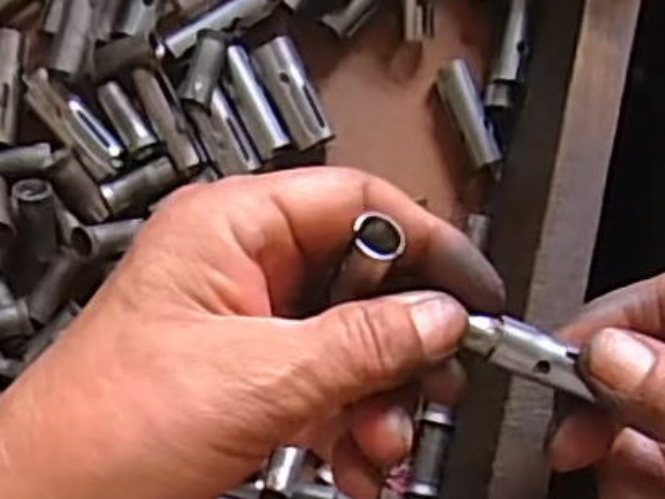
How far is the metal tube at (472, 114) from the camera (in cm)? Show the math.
Opposite edges: (445, 64), (491, 168)
Physical size ≈ 3.9 cm
Size in the image = √((491 - 445)² + (168 - 64)²) = 114 px
Focal length ≈ 990 px
Depth = focal length · physical size / size in the image = 990 · 3.9 / 114 = 33.9 cm
